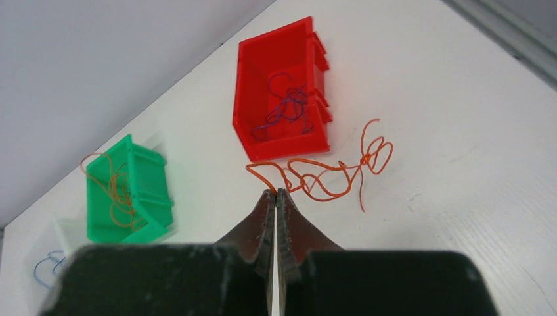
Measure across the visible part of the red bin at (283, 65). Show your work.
True size ≈ 18.1 cm
Edge pixels: (276, 29), (284, 156)
Size in pixels = √((284 - 276)² + (156 - 29)²) = 127 px
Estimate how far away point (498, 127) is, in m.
0.31
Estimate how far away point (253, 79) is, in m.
0.43
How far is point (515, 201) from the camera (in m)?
0.28
